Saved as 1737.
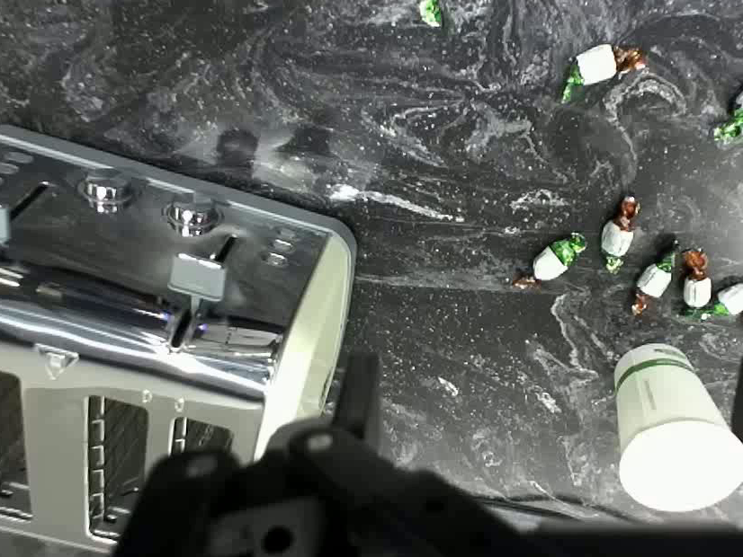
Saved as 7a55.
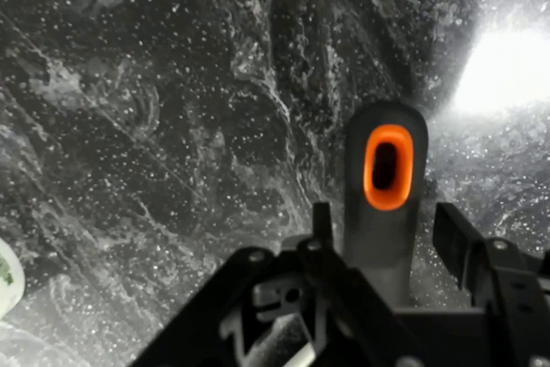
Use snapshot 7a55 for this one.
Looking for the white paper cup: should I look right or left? Left.
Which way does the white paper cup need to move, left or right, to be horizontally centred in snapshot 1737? Left.
